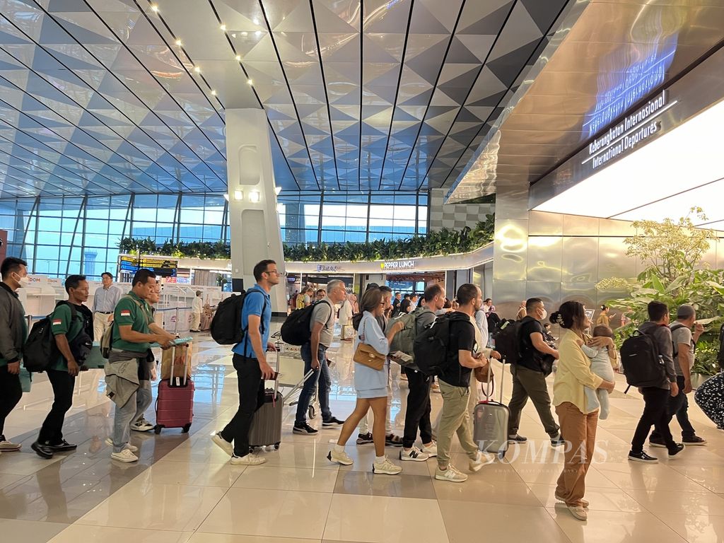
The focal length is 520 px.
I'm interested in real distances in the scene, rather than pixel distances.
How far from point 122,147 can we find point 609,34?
19.4 m

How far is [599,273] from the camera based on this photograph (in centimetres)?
1295

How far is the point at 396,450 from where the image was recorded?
465 centimetres

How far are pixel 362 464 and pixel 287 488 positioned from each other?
0.80m

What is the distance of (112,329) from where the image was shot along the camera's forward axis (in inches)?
164

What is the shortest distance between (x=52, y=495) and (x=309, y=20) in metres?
9.39

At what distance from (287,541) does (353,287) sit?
2517 cm

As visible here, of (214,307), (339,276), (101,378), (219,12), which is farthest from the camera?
(339,276)

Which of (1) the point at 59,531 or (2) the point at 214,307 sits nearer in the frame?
(1) the point at 59,531

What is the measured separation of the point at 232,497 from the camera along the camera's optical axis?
133 inches

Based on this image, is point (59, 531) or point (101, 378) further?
point (101, 378)

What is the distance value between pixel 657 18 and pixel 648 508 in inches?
187

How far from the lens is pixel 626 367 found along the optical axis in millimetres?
4516

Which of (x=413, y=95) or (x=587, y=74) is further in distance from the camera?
(x=413, y=95)

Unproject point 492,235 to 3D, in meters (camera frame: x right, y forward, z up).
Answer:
(3.93, 15.52, 1.08)

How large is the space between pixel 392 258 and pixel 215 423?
66.7ft

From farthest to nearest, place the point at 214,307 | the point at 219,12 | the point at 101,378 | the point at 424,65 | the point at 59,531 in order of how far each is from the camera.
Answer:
the point at 214,307, the point at 424,65, the point at 219,12, the point at 101,378, the point at 59,531

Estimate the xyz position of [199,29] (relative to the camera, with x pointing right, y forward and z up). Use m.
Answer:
(-3.40, 10.76, 5.06)

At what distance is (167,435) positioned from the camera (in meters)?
4.79

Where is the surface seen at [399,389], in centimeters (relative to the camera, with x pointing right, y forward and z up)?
(57, 793, -181)

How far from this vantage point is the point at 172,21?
10508 millimetres

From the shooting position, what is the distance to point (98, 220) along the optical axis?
3177 centimetres

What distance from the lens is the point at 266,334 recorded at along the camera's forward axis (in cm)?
411
